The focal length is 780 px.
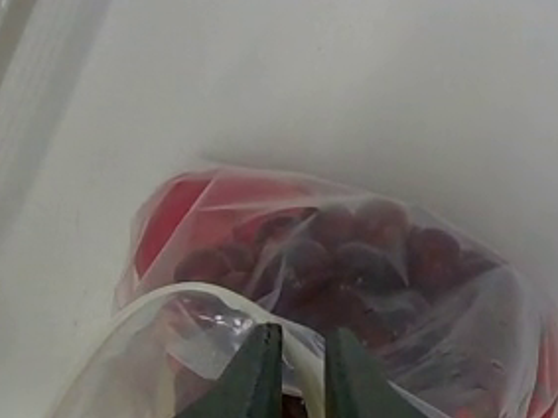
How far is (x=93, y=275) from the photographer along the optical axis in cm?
40.1

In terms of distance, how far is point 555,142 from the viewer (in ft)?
1.232

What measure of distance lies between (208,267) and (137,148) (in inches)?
6.04

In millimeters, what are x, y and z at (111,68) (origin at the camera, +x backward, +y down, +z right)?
(-417, -74, -88)

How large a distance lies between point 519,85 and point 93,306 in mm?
242

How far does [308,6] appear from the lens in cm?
40.5

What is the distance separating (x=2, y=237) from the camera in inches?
16.20

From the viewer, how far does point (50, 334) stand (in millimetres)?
400

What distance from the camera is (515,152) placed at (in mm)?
378

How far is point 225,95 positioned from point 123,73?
0.188 ft

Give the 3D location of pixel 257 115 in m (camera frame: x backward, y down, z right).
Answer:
(-0.400, -0.048, -0.011)

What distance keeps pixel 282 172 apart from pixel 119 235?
9.1 cm

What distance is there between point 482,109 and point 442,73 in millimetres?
27

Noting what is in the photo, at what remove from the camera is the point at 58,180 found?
0.411 meters

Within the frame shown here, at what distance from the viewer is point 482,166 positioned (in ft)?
1.244

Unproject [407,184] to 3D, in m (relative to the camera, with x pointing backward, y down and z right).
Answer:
(-0.384, -0.012, 0.064)

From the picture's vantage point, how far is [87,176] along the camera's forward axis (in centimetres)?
40.9
